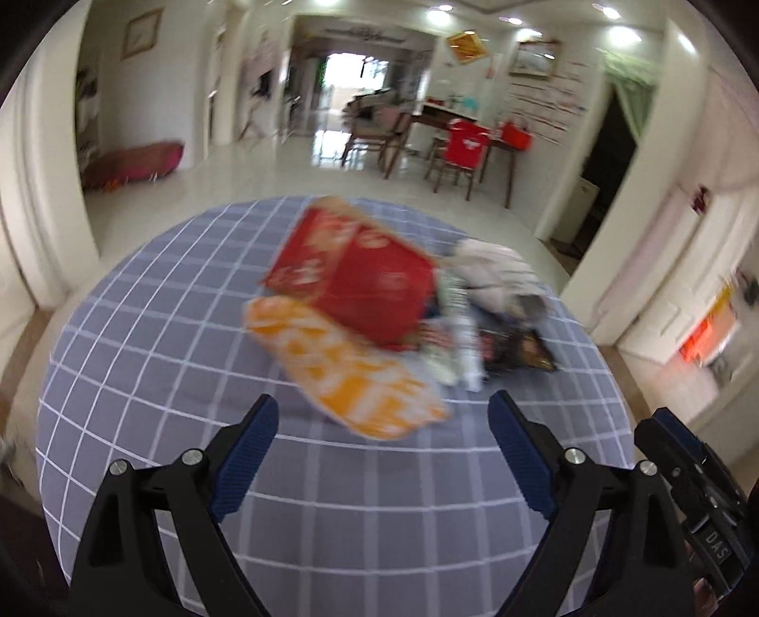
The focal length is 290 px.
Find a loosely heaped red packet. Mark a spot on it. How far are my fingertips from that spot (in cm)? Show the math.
Where the fingertips would meet: at (380, 395), depth ≈ 13.1 cm
Loosely heaped red packet: at (341, 262), depth ≈ 18.0 cm
Ahead = object depth - fingertip depth = 18.0 - 13.1 = 4.9 cm
Right of the fingertips ≈ -2.5 cm
Down from the fingertips ≈ -7.0 cm
Total distance = sqrt(ahead^2 + right^2 + down^2) = sqrt(4.9^2 + (-2.5)^2 + (-7.0)^2) = 8.9 cm
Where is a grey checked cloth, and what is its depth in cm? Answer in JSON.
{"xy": [346, 526], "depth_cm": 12.1}
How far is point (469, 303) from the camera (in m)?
0.252
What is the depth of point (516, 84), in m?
2.414
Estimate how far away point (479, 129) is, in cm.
214.8
